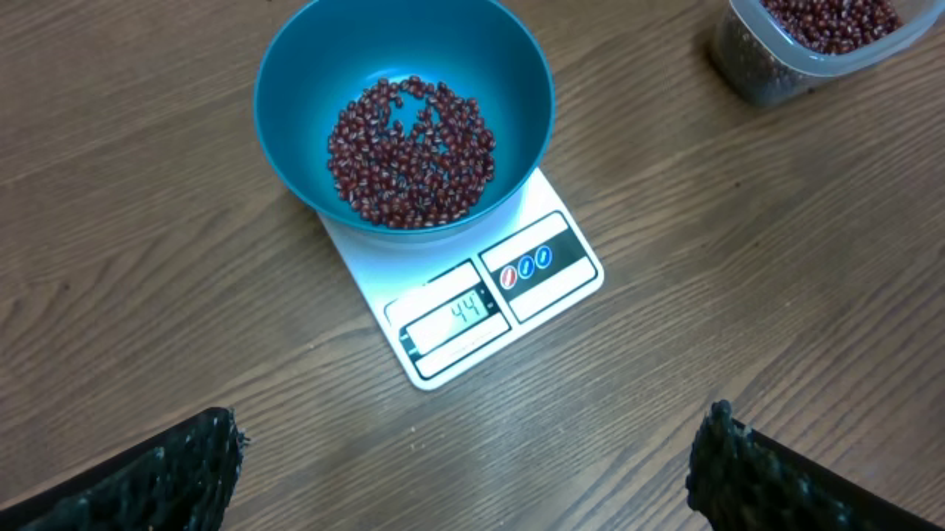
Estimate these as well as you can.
Query: Would a move to the left bring the gripper in line with the blue bowl @ (296, 89)?
1. Yes 2. No
Result: 1.
Query: Would a move to the left bring the gripper in line with the scale @ (369, 272)?
1. No 2. Yes
Result: 2.
Query: depth of the scale @ (369, 272)
1. 15.7 cm 2. 45.6 cm 3. 22.4 cm 4. 31.9 cm
Result: 4.
Query: how far is the display @ (461, 313) away from the gripper tips
1. 22.4 cm 2. 14.6 cm
Result: 1.
Query: In the wrist image, what vertical offset does the blue bowl @ (296, 89) have from the end effector's pointing axis?
1. up: 4.1 cm 2. down: 4.1 cm
Result: 1.
Query: How much more must the gripper move forward for its fingers to be level with the blue bowl @ (296, 89)?
1. 24.1 cm 2. 3.4 cm 3. 6.5 cm 4. 12.5 cm
Result: 1.
